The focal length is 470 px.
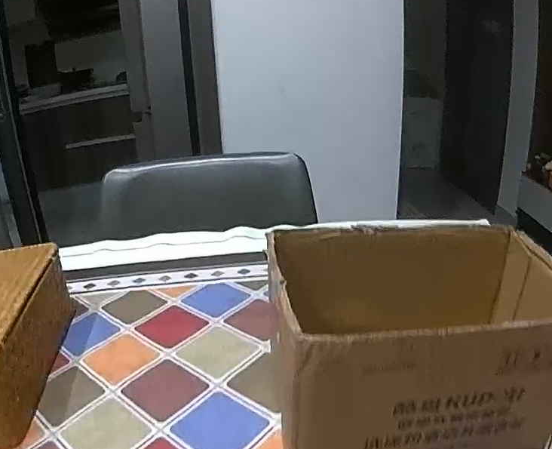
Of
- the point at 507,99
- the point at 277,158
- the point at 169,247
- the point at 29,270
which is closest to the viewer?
the point at 29,270

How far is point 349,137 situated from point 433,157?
7.803 feet

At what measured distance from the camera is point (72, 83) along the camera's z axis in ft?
10.90

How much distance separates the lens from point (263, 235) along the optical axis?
746 mm

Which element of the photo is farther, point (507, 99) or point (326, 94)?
point (507, 99)

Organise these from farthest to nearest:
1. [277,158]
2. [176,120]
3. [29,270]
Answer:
[176,120], [277,158], [29,270]

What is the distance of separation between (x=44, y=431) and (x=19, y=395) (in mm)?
42

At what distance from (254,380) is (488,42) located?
3.06 meters

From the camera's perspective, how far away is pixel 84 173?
3304 mm

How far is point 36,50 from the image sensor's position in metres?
3.25

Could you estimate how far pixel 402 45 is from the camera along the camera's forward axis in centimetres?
139.6

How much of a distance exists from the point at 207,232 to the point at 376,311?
40.4 cm

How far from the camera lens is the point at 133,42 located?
5.042 feet

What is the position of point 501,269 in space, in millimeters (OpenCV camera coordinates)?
(216, 33, 408)

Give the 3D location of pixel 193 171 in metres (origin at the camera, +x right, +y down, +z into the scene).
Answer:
(-0.140, -0.094, 0.791)

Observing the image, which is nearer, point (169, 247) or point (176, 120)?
point (169, 247)

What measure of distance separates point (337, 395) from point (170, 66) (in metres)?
1.43

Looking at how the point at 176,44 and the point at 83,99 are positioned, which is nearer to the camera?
the point at 176,44

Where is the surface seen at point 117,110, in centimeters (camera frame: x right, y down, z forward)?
(-112.2, -87.2, 319.2)

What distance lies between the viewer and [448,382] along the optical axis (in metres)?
0.27

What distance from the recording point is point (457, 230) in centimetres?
39.0

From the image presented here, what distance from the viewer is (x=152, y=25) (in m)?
1.46

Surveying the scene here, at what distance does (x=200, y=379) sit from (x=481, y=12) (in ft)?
10.55
